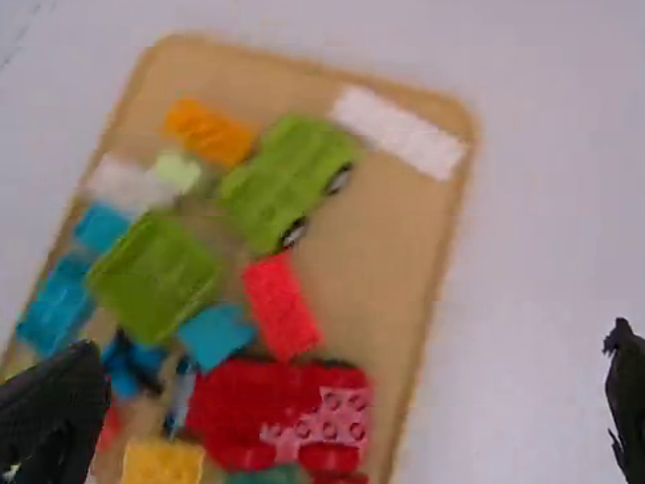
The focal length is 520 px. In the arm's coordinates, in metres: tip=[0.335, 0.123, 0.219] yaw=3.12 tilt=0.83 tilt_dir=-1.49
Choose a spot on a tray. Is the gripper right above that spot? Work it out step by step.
Tray: at (384, 242)
Spot straight below the gripper: (399, 376)
Gap right in the picture ≈ -0.008 m
Gap up in the picture ≈ 0.086 m
Picture right, in the arm's axes = (cos(yaw), sin(yaw)) = (cos(3.12), sin(3.12)) = (-1.000, 0.022)
Picture up, in the arm's axes = (-sin(yaw), cos(yaw)) = (-0.022, -1.000)
Move = gap right × picture right + gap up × picture up = -0.008 × (-1.000, 0.022) + 0.086 × (-0.022, -1.000) = (0.006, -0.086) m
Goal = tip + move = (0.335, 0.123) + (0.006, -0.086) = (0.341, 0.037) m
Distance to move = √(0.006² + (-0.086)²) = 0.086 m
Lined up (within 0.02 m)? 0.086 ≥ 0.02, so no
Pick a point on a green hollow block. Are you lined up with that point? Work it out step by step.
Green hollow block: at (156, 277)
Spot straight below the gripper: (399, 376)
Gap right in the picture ≈ -0.150 m
Gap up in the picture ≈ 0.058 m
Picture right, in the arm's axes = (cos(yaw), sin(yaw)) = (cos(3.12), sin(3.12)) = (-1.000, 0.022)
Picture up, in the arm's axes = (-sin(yaw), cos(yaw)) = (-0.022, -1.000)
Move = gap right × picture right + gap up × picture up = -0.150 × (-1.000, 0.022) + 0.058 × (-0.022, -1.000) = (0.149, -0.061) m
Goal = tip + move = (0.335, 0.123) + (0.149, -0.061) = (0.484, 0.062) m
Distance to move = √(0.149² + (-0.061)²) = 0.161 m
Lined up (within 0.02 m)? 0.161 ≥ 0.02, so no
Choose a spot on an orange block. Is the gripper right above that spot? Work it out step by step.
Orange block: at (208, 133)
Spot straight below the gripper: (399, 376)
Gap right in the picture ≈ -0.127 m
Gap up in the picture ≈ 0.159 m
Picture right, in the arm's axes = (cos(yaw), sin(yaw)) = (cos(3.12), sin(3.12)) = (-1.000, 0.022)
Picture up, in the arm's axes = (-sin(yaw), cos(yaw)) = (-0.022, -1.000)
Move = gap right × picture right + gap up × picture up = -0.127 × (-1.000, 0.022) + 0.159 × (-0.022, -1.000) = (0.124, -0.162) m
Goal = tip + move = (0.335, 0.123) + (0.124, -0.162) = (0.459, -0.039) m
Distance to move = √(0.124² + (-0.162)²) = 0.204 m
Lined up (within 0.02 m)? 0.204 ≥ 0.02, so no
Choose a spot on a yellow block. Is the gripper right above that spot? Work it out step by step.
Yellow block: at (162, 468)
Spot straight below the gripper: (399, 376)
Gap right in the picture ≈ -0.140 m
Gap up in the picture ≈ -0.052 m
Picture right, in the arm's axes = (cos(yaw), sin(yaw)) = (cos(3.12), sin(3.12)) = (-1.000, 0.022)
Picture up, in the arm's axes = (-sin(yaw), cos(yaw)) = (-0.022, -1.000)
Move = gap right × picture right + gap up × picture up = -0.140 × (-1.000, 0.022) + (-0.052) × (-0.022, -1.000) = (0.141, 0.049) m
Goal = tip + move = (0.335, 0.123) + (0.141, 0.049) = (0.476, 0.172) m
Distance to move = √(0.141² + 0.049²) = 0.149 m
Lined up (within 0.02 m)? 0.149 ≥ 0.02, so no
